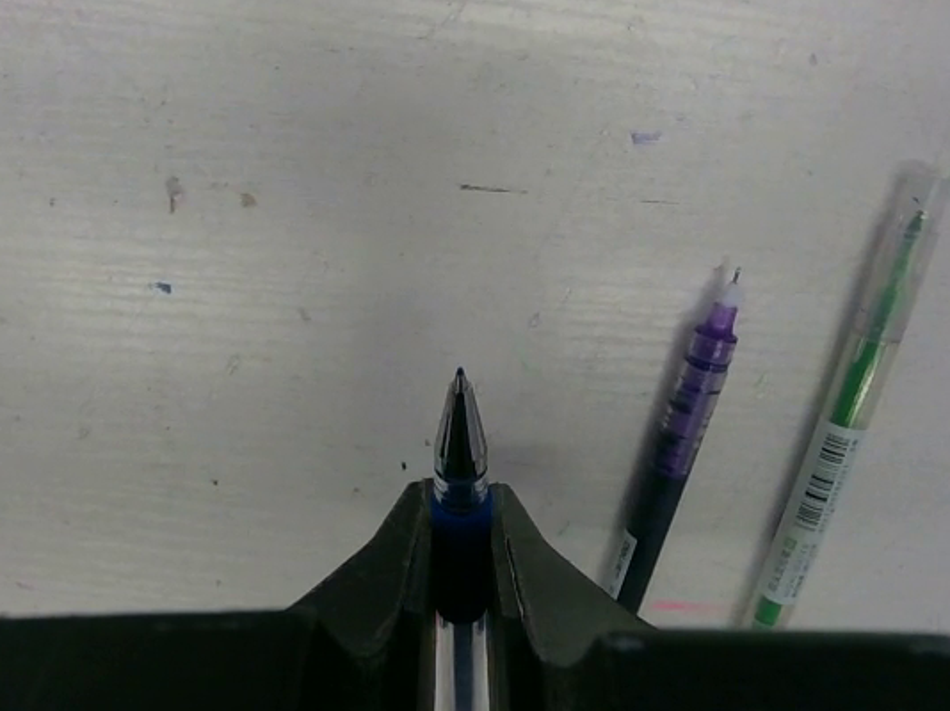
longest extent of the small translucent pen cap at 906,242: 1.4 inches.
